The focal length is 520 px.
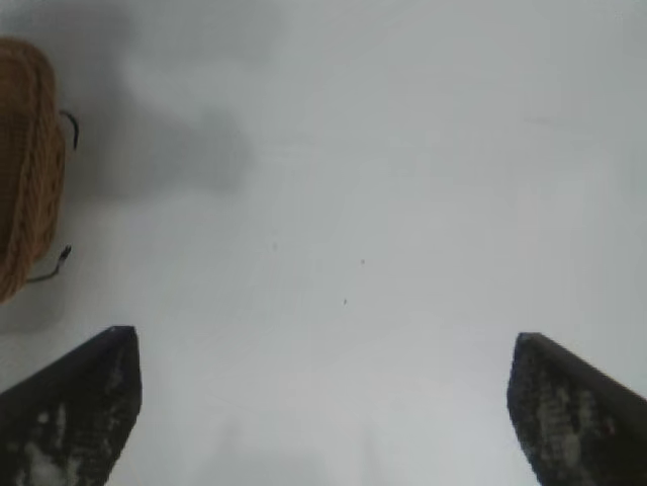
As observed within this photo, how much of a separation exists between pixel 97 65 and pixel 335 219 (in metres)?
0.23

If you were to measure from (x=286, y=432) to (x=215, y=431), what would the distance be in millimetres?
54

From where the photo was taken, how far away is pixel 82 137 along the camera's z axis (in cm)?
42.1

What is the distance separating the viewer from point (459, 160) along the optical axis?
422 mm

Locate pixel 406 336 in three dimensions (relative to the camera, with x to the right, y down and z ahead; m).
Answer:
(0.063, 0.082, 0.406)

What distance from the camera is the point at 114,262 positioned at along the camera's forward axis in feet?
1.35

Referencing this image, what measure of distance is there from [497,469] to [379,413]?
0.319 feet

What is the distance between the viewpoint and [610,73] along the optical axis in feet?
1.42

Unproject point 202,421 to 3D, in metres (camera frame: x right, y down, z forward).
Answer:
(-0.094, 0.145, 0.398)

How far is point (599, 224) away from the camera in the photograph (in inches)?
16.43

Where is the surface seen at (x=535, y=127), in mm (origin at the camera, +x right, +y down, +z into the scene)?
(170, -85, 426)

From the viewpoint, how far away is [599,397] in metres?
0.09

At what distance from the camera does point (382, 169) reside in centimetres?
42.1

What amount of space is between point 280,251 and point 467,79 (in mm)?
209

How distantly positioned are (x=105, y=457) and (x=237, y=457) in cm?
31.7

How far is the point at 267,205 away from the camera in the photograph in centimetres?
41.7

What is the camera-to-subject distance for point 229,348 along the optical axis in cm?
40.4

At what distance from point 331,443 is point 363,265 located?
0.14 meters
